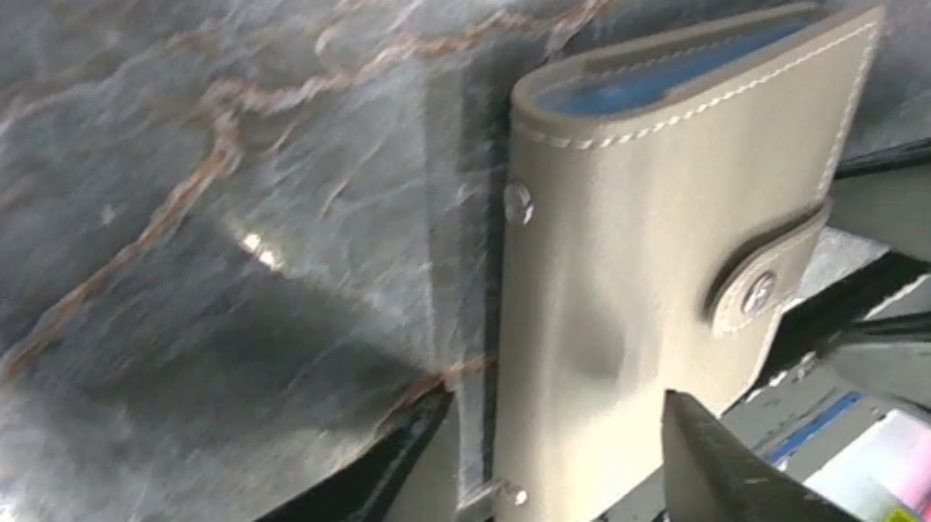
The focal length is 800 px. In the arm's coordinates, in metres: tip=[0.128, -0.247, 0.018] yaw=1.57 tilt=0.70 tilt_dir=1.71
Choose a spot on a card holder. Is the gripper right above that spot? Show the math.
Card holder: at (684, 123)
Going straight down, the gripper lands at: (559, 407)
Gap right in the picture ≈ 0.019 m
Gap up in the picture ≈ 0.056 m
Picture right, in the arm's axes = (cos(yaw), sin(yaw)) = (cos(1.57), sin(1.57)) = (0.001, 1.000)
Picture up, in the arm's axes = (-sin(yaw), cos(yaw)) = (-1.000, 0.001)
Move = gap right × picture right + gap up × picture up = 0.019 × (0.001, 1.000) + 0.056 × (-1.000, 0.001) = (-0.056, 0.019) m
New position = tip + move = (0.128, -0.247) + (-0.056, 0.019) = (0.072, -0.228) m
Length of the move = √((-0.056)² + 0.019²) = 0.059 m
Lined up (within 0.02 m)? 0.059 ≥ 0.02, so no
